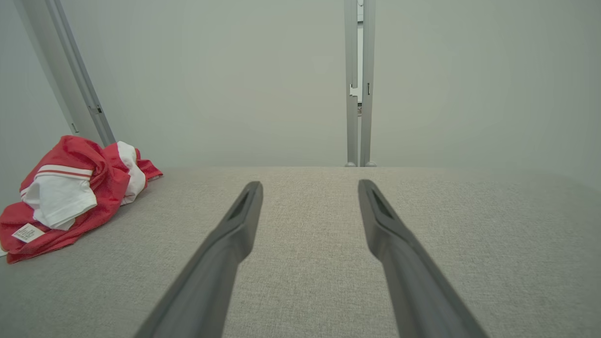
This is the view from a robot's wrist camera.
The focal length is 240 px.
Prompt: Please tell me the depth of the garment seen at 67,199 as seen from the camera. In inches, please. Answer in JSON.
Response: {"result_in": 14.1}

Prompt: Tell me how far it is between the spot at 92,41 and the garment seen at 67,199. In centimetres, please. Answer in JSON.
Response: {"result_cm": 80.4}

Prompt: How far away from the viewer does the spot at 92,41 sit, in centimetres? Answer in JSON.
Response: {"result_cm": 84.1}

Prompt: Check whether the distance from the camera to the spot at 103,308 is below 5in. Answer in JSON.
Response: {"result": false}

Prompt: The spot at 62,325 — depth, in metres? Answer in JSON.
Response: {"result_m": 0.250}

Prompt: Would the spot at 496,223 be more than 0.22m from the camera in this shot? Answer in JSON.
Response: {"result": true}

